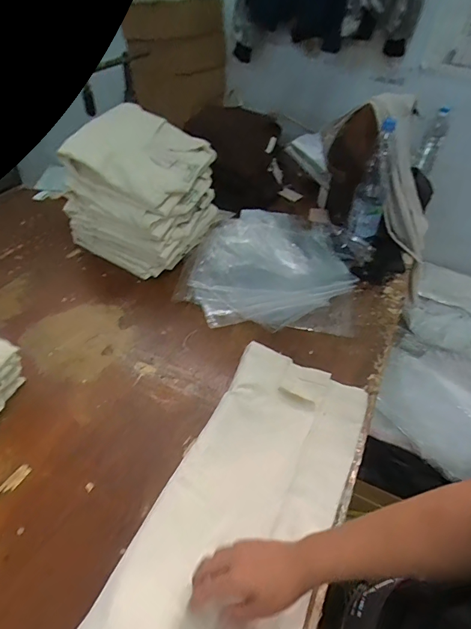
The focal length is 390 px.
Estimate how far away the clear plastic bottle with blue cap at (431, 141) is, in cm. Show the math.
Edge pixels: (447, 106), (420, 171)
Actual span ≈ 24.0 cm
Span in the image = sqrt((447 - 420)^2 + (171 - 106)^2) = 70 px
Depth = focal length * actual span / span in the image = 390 * 24.0 / 70 = 133.7 cm
